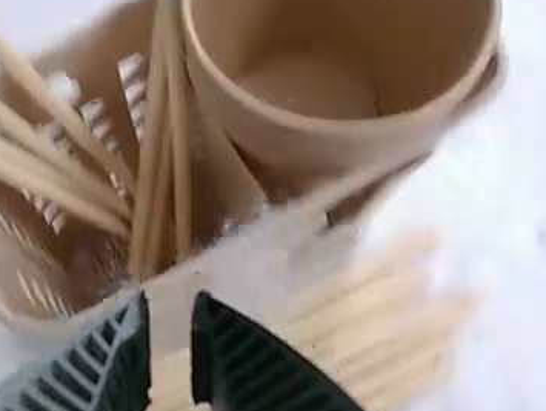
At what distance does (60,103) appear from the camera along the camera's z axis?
0.717ft

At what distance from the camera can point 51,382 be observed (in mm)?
100

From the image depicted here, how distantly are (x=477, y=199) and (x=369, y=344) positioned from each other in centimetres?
9.1

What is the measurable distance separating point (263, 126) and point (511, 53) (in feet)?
0.832

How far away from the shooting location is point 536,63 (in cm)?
38.2

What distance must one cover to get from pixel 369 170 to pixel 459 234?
0.170m

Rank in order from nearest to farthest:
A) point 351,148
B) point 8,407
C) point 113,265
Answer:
point 8,407
point 351,148
point 113,265

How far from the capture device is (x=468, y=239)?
34.8 centimetres

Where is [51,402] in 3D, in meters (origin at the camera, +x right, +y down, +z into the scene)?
(-0.031, 0.028, 0.096)

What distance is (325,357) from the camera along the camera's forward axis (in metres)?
0.323

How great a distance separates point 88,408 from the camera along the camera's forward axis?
96mm

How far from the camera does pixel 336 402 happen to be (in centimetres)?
10.0

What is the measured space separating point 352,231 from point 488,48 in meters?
0.172

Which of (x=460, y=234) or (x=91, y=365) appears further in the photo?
(x=460, y=234)

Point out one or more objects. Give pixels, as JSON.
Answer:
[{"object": "beige slotted basket", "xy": [28, 270]}]

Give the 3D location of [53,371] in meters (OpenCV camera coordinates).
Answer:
(-0.033, 0.025, 0.104)

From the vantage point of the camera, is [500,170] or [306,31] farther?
[500,170]

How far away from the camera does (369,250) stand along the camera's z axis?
0.338m
